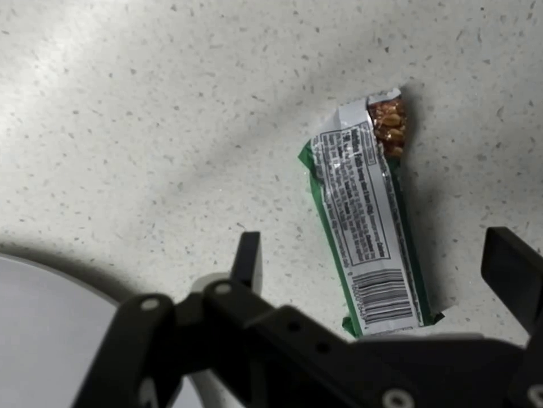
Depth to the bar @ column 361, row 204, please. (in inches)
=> That's 7.4 in.
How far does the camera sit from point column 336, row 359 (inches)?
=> The camera is 3.1 in from point column 336, row 359.
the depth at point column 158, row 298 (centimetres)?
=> Its depth is about 11.1 cm.
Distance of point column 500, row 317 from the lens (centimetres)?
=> It's roughly 23.1 cm from the lens.
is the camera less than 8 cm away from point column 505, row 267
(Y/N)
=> N
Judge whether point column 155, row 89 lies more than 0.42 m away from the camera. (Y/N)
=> N
